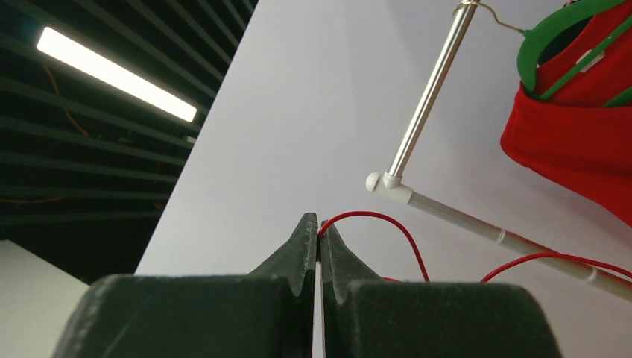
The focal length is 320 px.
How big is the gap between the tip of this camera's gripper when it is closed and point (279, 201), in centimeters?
49.8

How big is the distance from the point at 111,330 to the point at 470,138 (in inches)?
25.49

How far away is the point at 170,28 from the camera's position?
1873 millimetres

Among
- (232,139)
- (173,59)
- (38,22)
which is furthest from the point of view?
(173,59)

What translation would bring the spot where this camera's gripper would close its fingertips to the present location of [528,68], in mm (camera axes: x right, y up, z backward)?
(243, 151, -225)

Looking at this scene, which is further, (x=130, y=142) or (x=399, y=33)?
(x=130, y=142)

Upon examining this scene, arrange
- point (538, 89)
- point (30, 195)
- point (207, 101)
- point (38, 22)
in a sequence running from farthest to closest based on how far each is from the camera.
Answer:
point (207, 101) → point (30, 195) → point (38, 22) → point (538, 89)

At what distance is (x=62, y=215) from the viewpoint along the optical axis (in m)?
1.769

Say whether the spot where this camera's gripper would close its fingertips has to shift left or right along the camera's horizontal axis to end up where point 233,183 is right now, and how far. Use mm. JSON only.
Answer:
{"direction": "left", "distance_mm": 179}

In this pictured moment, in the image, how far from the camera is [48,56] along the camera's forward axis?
1.356 metres

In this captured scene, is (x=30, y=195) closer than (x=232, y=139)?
No

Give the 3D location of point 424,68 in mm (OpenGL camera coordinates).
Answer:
(197, 219, -615)

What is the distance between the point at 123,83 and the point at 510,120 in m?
1.916

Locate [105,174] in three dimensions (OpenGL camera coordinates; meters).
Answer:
(-1.272, 0.048, -1.874)

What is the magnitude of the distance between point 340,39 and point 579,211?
544 mm

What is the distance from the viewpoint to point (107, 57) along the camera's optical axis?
1.584 meters

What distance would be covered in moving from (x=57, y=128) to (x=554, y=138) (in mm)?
1943

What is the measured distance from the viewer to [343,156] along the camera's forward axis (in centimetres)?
62.8

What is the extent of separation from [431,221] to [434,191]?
0.057m

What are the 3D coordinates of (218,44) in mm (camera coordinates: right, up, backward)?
(-752, 1006, -2338)

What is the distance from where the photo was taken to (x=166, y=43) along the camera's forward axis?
1.927 m

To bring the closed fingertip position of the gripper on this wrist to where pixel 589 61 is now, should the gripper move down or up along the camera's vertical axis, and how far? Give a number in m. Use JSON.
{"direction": "up", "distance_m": 0.147}

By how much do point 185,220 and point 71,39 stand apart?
4.295 ft

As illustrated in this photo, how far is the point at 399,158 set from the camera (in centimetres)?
42.7

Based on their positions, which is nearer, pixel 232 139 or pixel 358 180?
pixel 358 180

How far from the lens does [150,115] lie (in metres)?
2.065

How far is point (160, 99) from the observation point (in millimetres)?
2030
